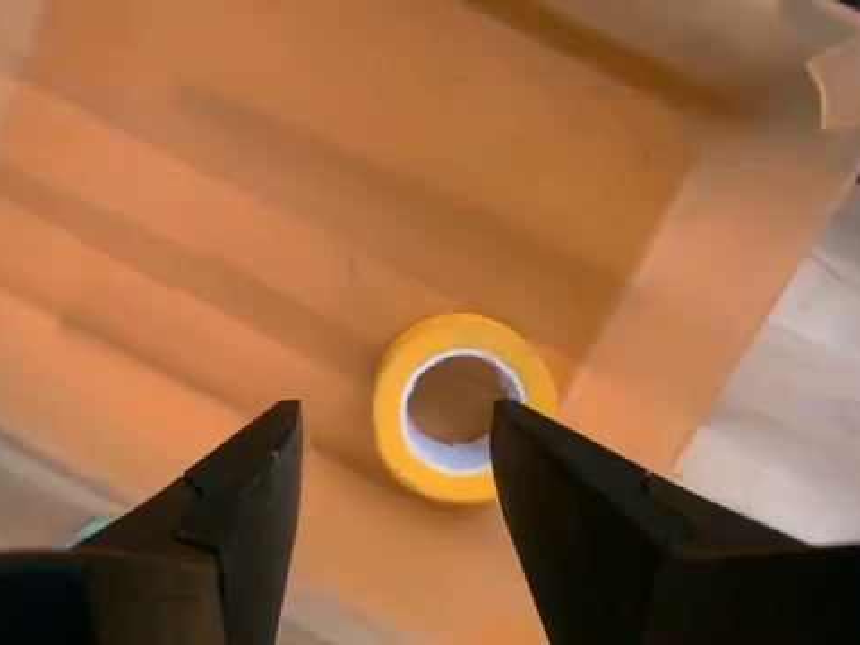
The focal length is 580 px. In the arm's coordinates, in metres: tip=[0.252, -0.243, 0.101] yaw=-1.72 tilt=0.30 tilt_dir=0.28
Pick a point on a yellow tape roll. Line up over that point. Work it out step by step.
Yellow tape roll: pixel (461, 404)
Where the gripper would land: (414, 358)
Offset right in the image ≈ 0.016 m
Offset up in the image ≈ -0.021 m
Image right, in the arm's axes = (cos(yaw), sin(yaw)) = (cos(-1.72), sin(-1.72)) = (-0.149, -0.989)
Image up, in the arm's axes = (-sin(yaw), cos(yaw)) = (0.989, -0.149)
Move = offset right * image right + offset up * image up = 0.016 * (-0.149, -0.989) + (-0.021) * (0.989, -0.149) = (-0.023, -0.013) m
New position = tip + move = (0.252, -0.243) + (-0.023, -0.013) = (0.229, -0.256) m
Distance to move = sqrt((-0.023)^2 + (-0.013)^2) = 0.026 m
Lined up to begin with (within 0.02 m)? 0.026 >= 0.02, so no
